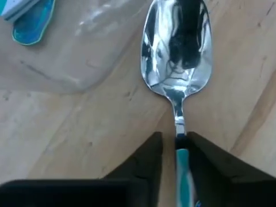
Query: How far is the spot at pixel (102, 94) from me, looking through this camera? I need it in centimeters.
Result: 10.2 cm
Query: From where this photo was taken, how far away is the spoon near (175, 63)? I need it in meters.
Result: 0.097 m
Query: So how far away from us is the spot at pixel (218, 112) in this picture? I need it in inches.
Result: 3.9 in
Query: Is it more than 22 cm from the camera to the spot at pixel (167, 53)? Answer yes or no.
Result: No
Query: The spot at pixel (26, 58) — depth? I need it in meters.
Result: 0.103 m
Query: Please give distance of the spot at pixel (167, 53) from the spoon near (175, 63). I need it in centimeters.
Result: 0.7 cm
